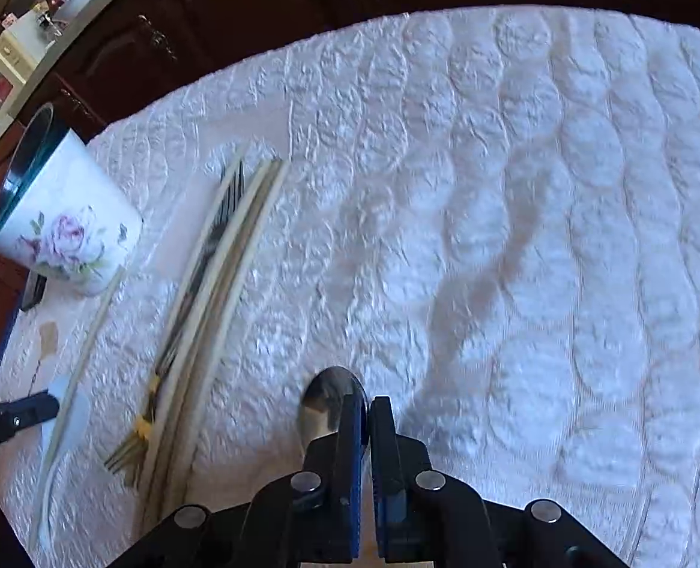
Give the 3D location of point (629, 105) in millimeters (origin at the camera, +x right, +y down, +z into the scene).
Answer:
(137, -93, 129)

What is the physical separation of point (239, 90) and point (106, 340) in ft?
0.683

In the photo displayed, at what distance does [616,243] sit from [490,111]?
0.300ft

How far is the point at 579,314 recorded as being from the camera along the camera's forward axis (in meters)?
0.119

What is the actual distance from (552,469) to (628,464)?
2.8 cm

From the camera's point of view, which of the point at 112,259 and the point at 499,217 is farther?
the point at 112,259

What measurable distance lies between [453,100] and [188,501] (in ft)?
0.786

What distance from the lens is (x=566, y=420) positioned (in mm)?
101

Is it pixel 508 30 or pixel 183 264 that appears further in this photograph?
pixel 183 264

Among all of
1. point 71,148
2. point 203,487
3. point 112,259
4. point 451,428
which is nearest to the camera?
point 451,428

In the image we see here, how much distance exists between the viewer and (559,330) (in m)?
0.119

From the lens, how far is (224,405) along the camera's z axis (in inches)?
6.20

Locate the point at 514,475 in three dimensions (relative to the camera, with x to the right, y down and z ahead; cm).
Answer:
(5.3, 6.0, 9.8)

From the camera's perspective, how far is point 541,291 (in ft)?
0.425

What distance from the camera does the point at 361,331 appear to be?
151 mm

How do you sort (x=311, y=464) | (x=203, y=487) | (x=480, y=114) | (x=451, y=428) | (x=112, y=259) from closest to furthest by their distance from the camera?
(x=311, y=464) → (x=451, y=428) → (x=203, y=487) → (x=480, y=114) → (x=112, y=259)

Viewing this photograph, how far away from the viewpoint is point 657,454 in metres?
0.080

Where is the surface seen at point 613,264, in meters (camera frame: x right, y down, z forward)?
(0.106, -0.010, 0.122)

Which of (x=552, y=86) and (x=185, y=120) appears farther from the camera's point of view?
(x=185, y=120)

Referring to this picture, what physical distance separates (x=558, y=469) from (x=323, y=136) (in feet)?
0.685

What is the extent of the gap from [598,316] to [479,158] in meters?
0.095

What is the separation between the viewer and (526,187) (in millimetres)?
152

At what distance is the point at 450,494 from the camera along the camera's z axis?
0.226ft
